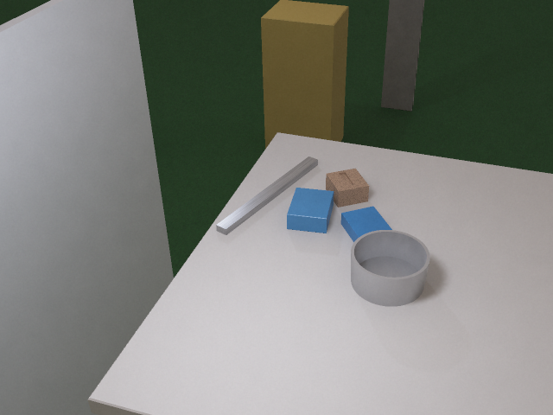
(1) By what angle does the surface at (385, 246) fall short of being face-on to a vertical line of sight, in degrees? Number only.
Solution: 88
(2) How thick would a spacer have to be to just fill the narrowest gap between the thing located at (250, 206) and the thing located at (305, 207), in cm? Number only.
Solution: 3.9
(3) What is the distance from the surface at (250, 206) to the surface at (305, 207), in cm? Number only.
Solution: 10.3
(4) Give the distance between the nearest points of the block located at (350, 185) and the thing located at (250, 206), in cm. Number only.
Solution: 5.9
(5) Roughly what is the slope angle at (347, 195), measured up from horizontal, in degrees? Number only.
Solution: 90
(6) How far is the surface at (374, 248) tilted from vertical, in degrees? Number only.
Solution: 2
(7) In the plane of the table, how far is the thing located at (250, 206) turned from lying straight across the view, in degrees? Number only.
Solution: 53
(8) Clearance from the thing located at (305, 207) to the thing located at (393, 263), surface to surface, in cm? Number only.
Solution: 9.2
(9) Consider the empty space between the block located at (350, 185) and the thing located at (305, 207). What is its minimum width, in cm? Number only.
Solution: 0.6
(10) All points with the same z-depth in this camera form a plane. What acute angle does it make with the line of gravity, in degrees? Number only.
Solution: 35
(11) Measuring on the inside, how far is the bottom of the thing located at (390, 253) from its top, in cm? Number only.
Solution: 4.7
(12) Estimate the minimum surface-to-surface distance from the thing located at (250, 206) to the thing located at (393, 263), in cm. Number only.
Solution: 22.0
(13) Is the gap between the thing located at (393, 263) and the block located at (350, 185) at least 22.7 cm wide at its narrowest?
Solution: no
